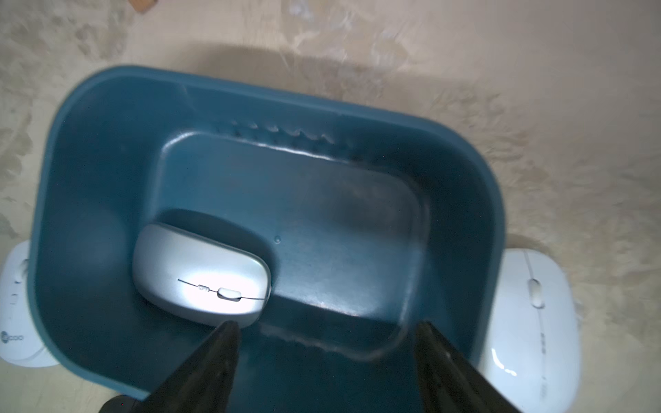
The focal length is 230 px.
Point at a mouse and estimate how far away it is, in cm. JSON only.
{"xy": [207, 281], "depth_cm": 16.8}
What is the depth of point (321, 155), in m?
0.178
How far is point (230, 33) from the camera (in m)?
0.188
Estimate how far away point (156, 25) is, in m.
0.195
